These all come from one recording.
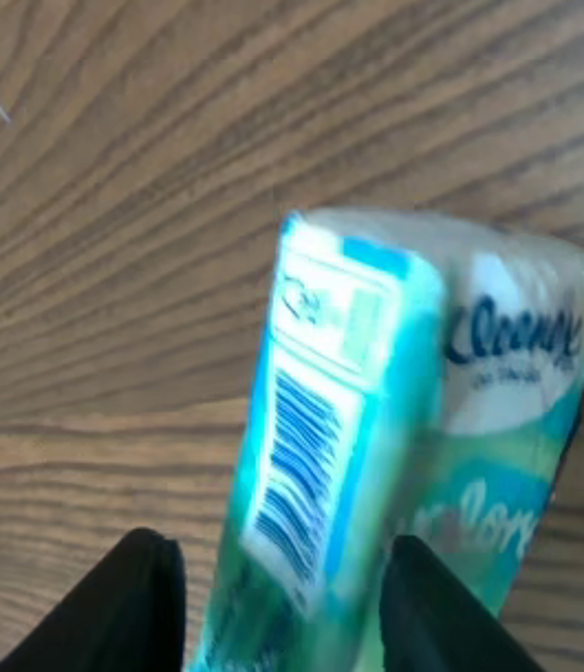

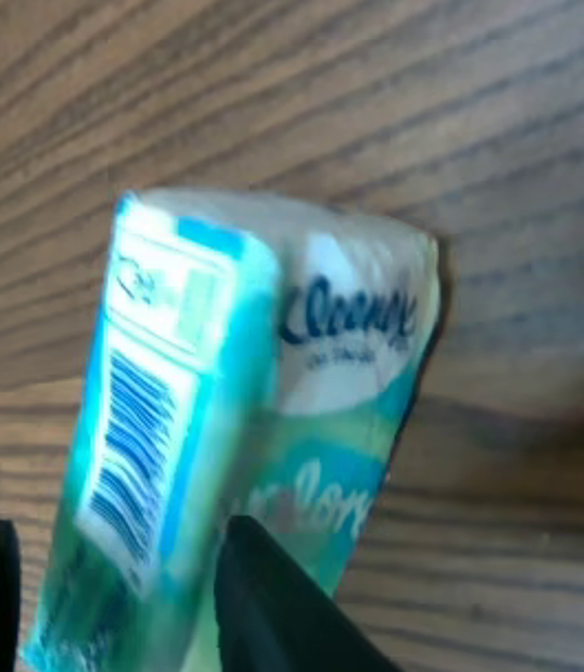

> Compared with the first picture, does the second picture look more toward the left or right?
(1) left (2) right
(2)
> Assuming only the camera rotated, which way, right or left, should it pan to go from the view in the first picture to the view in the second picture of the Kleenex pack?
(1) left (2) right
(2)
